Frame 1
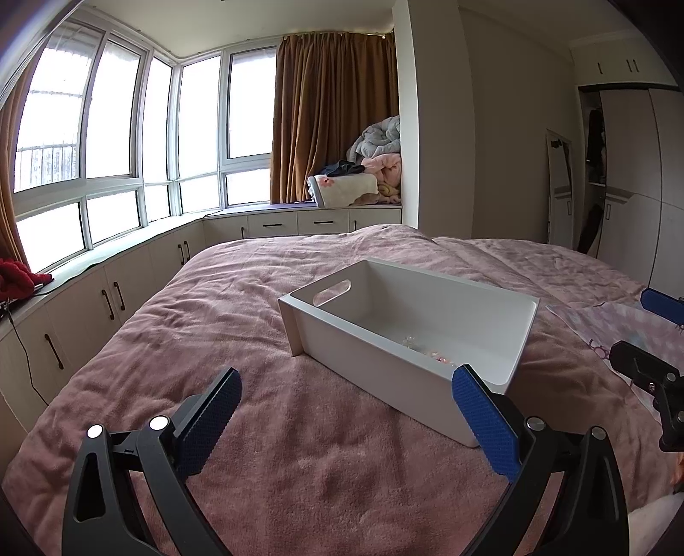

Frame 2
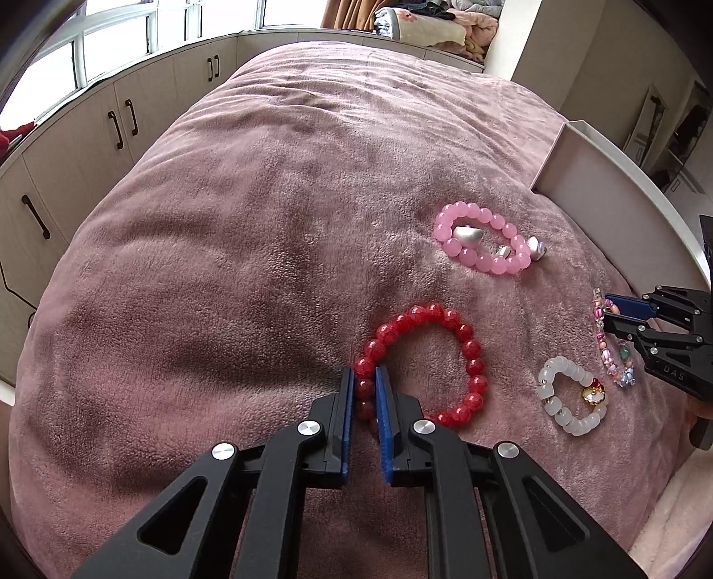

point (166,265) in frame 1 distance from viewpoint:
1.2 m
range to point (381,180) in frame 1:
1.7 m
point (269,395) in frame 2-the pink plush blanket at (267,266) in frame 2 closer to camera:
Point (269,395) in frame 2
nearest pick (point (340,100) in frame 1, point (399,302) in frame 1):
Point (399,302) in frame 1
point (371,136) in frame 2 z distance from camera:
0.2 m
